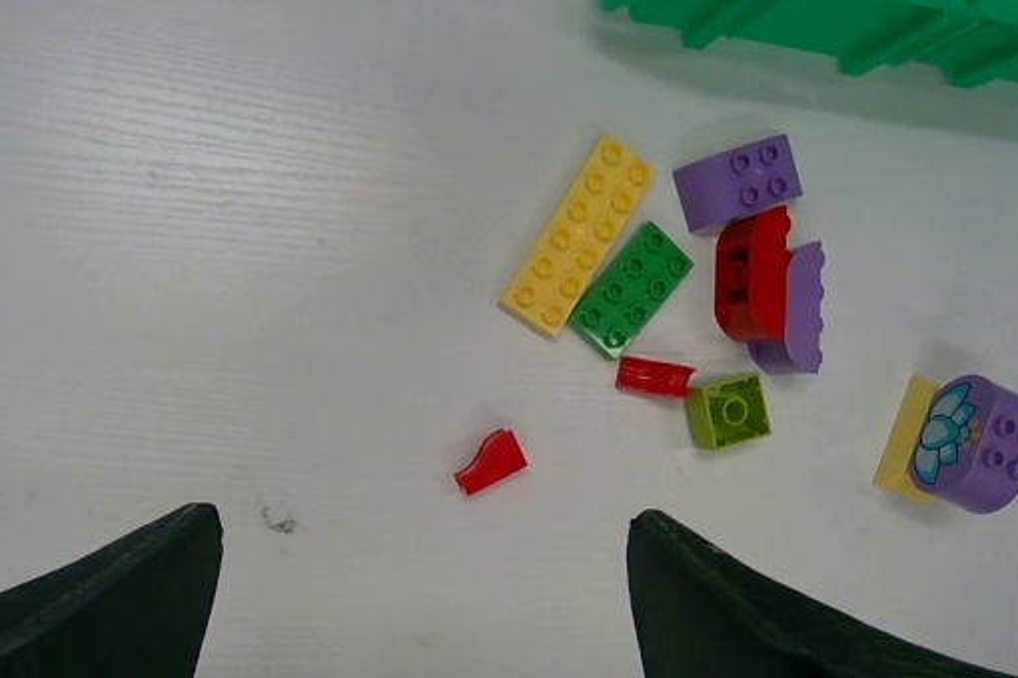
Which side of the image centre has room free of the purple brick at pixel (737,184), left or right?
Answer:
Left
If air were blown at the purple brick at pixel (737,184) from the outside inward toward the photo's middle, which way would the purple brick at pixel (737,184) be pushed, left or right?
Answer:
Left
